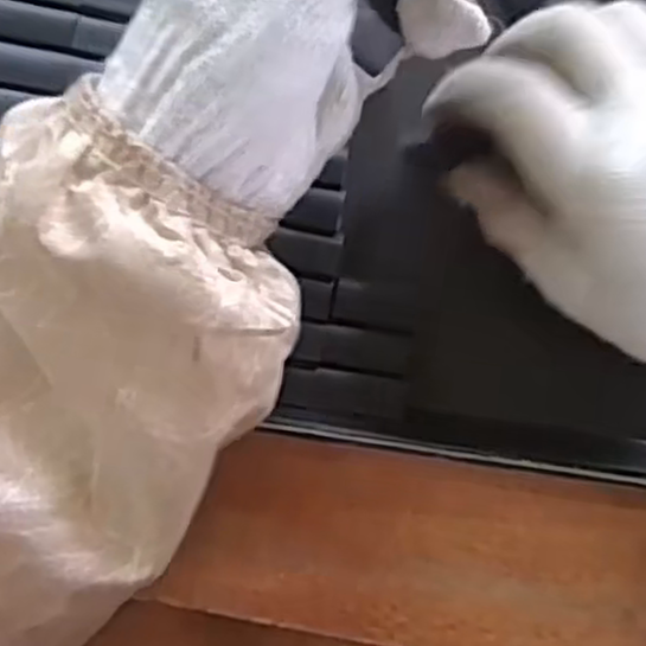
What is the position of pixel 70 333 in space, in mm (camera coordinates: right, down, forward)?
(-61, 2, 233)

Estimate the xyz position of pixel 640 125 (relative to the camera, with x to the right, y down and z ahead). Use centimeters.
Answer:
(9.1, -5.6, 24.5)

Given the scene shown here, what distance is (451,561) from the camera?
32.7 centimetres

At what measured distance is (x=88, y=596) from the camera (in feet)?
0.866

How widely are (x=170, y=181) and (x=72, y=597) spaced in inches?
4.75

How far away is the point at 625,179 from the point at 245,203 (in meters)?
0.105

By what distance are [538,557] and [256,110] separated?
196 millimetres

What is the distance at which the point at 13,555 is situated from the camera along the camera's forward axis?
0.251 metres

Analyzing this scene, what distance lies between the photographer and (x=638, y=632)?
12.60 inches

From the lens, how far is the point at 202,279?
0.732ft

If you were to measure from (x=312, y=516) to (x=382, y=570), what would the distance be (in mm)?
32

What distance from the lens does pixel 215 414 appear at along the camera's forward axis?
240mm

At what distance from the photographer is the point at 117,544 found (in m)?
0.258

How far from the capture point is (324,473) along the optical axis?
0.331 meters

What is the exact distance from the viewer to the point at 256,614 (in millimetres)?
327

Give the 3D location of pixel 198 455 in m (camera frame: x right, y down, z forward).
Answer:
(-0.032, 0.034, 0.244)

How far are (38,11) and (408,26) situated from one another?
5.67 inches

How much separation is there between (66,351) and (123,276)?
30 millimetres
